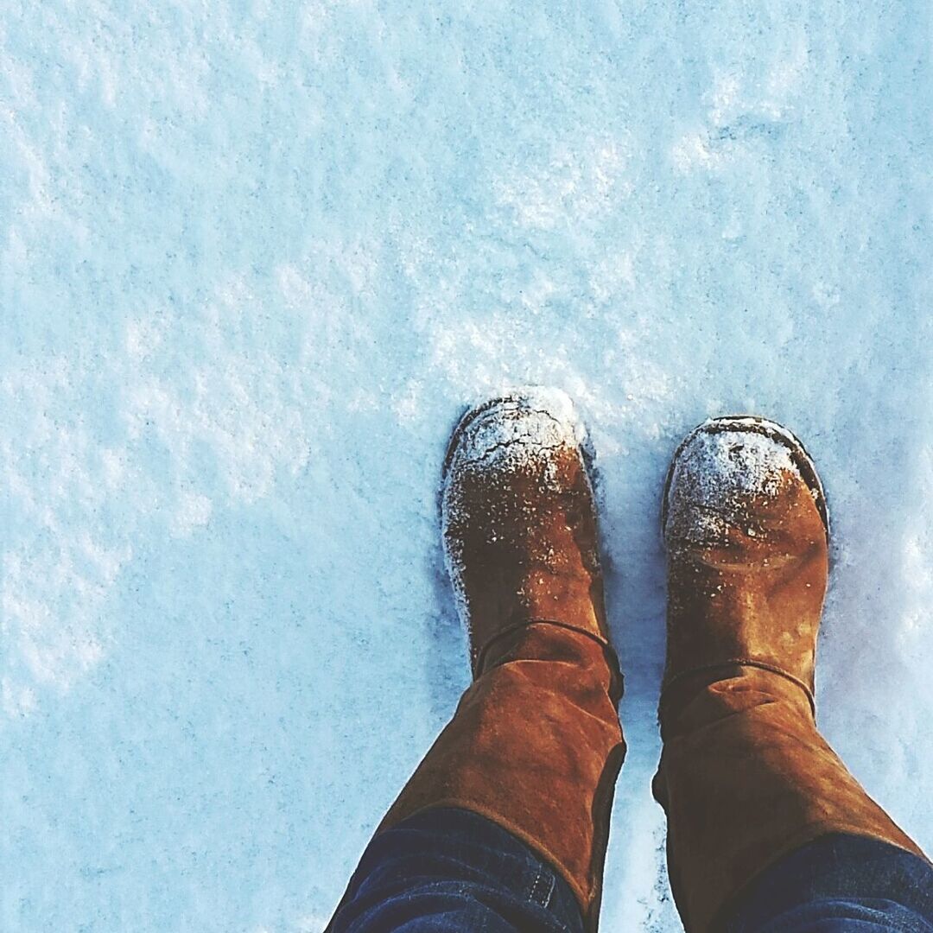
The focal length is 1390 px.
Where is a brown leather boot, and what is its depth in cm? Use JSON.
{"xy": [526, 642], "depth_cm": 86.0}
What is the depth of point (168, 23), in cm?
90.2
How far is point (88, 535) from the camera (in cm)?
92.6
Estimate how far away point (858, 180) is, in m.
0.879
